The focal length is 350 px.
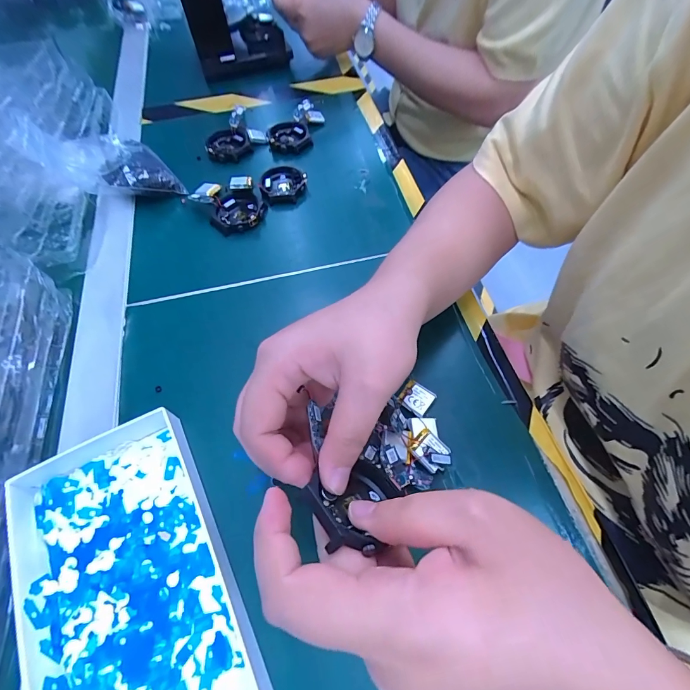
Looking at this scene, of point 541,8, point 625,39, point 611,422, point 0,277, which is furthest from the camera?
point 541,8

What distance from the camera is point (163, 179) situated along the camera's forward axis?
1.215 feet

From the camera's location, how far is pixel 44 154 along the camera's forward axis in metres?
0.318

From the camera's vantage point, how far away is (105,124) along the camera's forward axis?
1.399ft

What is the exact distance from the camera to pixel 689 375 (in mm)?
191

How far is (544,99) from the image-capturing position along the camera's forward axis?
0.242 m

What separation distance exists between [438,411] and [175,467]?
188 mm

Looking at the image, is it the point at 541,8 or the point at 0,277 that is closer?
the point at 0,277

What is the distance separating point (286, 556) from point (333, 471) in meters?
0.046

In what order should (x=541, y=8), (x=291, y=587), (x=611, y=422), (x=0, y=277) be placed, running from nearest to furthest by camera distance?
(x=291, y=587) → (x=611, y=422) → (x=0, y=277) → (x=541, y=8)

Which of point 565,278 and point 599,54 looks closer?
point 599,54

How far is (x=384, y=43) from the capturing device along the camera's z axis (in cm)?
47.1

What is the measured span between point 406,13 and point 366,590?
839 millimetres

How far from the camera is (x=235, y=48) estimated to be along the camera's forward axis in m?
0.506

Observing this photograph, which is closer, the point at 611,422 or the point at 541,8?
the point at 611,422

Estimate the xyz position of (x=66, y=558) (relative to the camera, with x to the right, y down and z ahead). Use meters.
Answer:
(-0.168, 0.128, 0.213)

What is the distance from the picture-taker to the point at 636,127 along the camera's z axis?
19.2 cm

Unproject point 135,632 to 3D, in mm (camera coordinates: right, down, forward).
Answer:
(-117, 161, 198)

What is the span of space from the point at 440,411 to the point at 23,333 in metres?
0.317

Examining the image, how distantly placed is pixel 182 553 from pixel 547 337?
1.052ft

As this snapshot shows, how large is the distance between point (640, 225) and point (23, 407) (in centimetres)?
41.4

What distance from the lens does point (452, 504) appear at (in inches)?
5.26

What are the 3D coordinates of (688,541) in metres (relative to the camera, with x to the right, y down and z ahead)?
(0.192, 0.110, 0.197)
